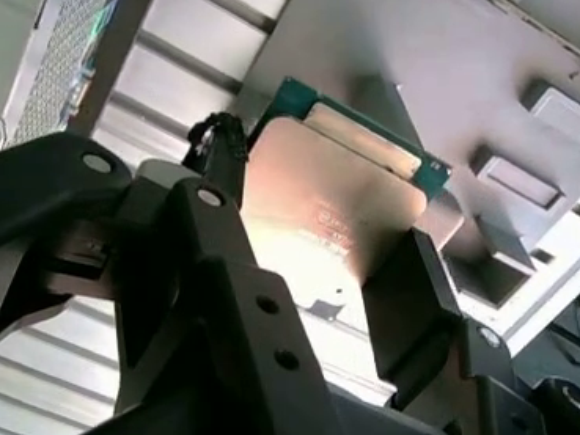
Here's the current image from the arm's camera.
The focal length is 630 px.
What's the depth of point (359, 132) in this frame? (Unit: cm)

Approximately 14.7 centimetres.

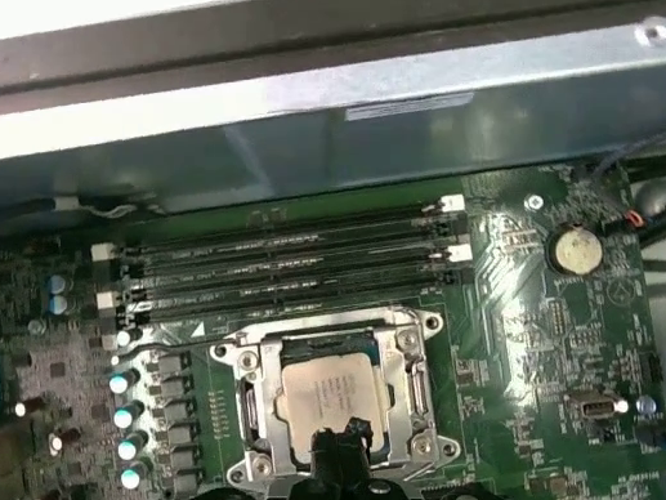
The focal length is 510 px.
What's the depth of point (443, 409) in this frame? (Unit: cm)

Approximately 22.9 centimetres.

